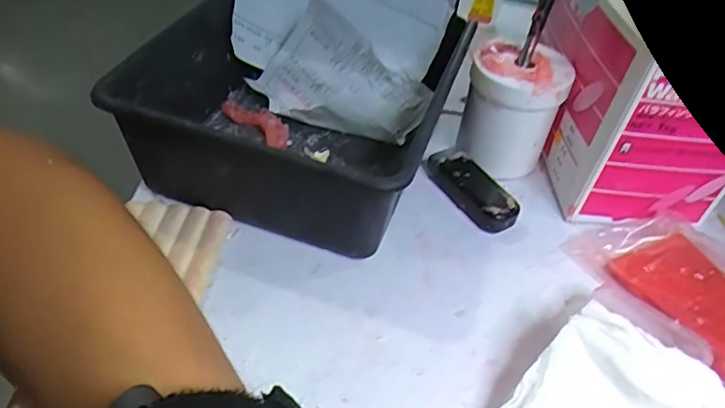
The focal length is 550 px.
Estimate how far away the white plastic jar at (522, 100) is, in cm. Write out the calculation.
Opposite edges: (538, 44), (512, 179)
True span ≈ 8.1 cm
Apparent span = √((538 - 512)² + (179 - 44)²) = 137 px
Depth = focal length · true span / apparent span = 550 · 8.1 / 137 = 32.5 cm
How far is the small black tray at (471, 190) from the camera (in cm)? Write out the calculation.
Opposite edges: (433, 153), (511, 227)
True span ≈ 6.1 cm
Apparent span = √((511 - 433)² + (227 - 153)²) = 108 px
Depth = focal length · true span / apparent span = 550 · 6.1 / 108 = 31.1 cm
